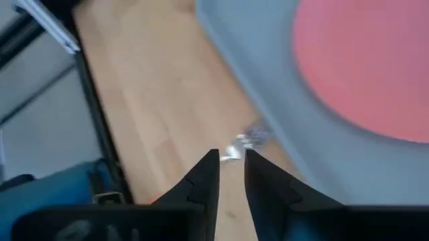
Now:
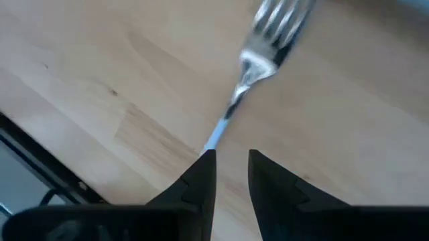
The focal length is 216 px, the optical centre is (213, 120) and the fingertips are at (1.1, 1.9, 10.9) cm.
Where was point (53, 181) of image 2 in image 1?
[106, 151]
